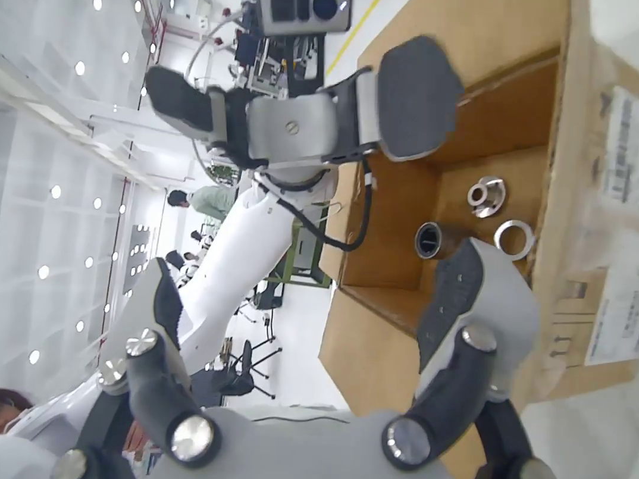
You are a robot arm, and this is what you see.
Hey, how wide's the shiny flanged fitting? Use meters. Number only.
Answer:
0.048
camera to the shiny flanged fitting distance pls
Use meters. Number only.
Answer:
0.371
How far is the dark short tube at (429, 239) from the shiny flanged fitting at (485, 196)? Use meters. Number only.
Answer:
0.095
